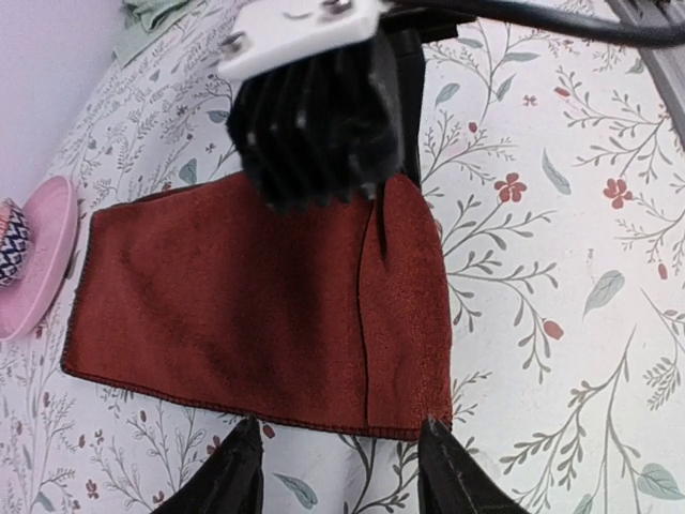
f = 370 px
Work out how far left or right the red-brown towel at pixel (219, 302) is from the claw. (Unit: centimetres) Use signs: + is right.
-6.8

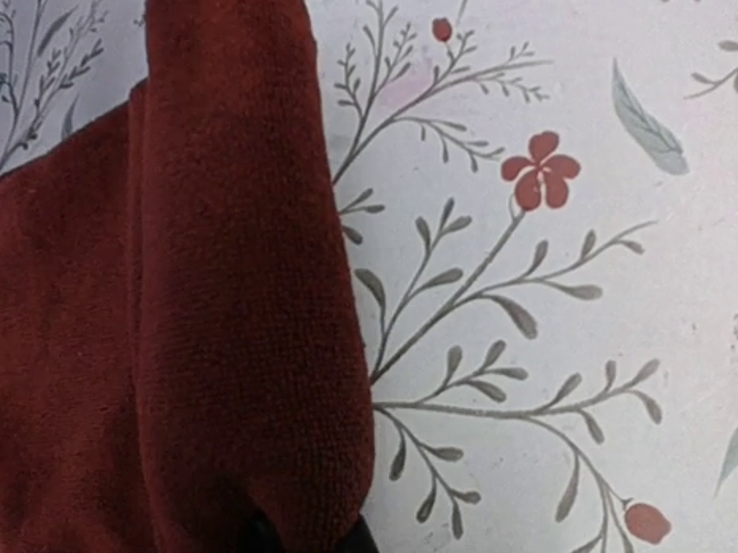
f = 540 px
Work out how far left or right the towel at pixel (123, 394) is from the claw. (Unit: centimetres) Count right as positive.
-4.6

